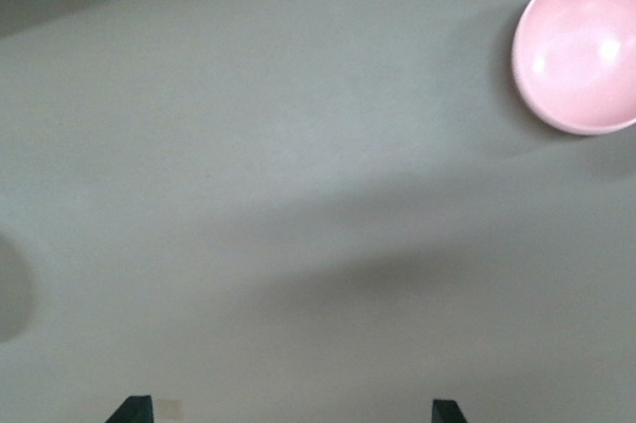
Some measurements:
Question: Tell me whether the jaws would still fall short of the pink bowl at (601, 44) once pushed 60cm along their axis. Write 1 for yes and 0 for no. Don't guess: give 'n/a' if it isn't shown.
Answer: 0

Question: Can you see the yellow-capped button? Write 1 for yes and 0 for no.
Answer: 0

